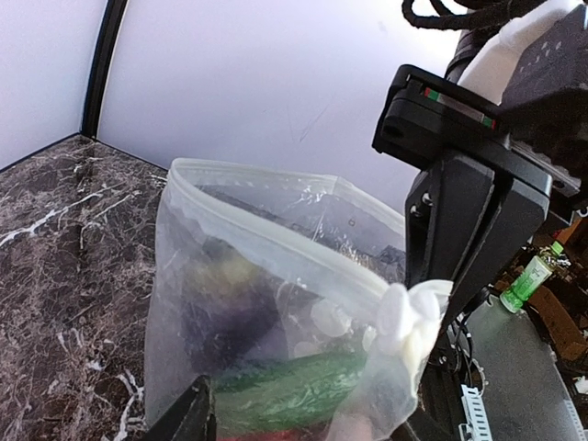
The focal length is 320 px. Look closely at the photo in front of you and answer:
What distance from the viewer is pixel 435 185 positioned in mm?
104

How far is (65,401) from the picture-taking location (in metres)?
0.192

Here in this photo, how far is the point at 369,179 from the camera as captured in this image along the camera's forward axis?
0.603 metres

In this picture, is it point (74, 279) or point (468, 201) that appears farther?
point (74, 279)

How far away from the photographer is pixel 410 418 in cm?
6.2

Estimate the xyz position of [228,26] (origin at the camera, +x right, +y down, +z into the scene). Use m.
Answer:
(-0.105, -0.355, 0.492)

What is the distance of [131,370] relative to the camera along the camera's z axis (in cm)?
24.7

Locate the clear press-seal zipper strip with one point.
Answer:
(276,241)

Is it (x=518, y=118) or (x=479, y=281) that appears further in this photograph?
(x=479, y=281)

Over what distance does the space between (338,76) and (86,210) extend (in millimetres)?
466

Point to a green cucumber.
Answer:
[294,380]

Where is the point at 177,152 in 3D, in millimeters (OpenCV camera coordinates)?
(-223, -144, 614)

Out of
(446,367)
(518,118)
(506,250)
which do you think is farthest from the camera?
(446,367)

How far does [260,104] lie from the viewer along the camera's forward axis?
55.6cm

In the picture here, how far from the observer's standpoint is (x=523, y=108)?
0.055 metres

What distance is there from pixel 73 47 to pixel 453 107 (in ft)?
2.078

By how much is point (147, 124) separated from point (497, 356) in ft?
2.764

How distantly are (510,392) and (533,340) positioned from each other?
29.0cm

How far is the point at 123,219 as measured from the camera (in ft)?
1.340
